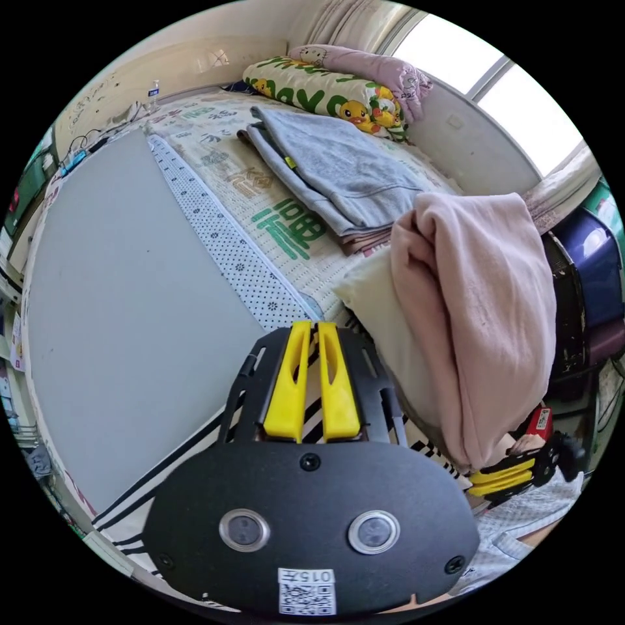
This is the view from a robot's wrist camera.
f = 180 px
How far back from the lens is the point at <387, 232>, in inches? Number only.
12.4
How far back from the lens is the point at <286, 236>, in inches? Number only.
11.0
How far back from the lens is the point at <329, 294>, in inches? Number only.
10.5
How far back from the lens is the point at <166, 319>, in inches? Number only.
7.2
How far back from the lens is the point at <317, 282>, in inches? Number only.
10.6
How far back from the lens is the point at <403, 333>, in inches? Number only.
7.0
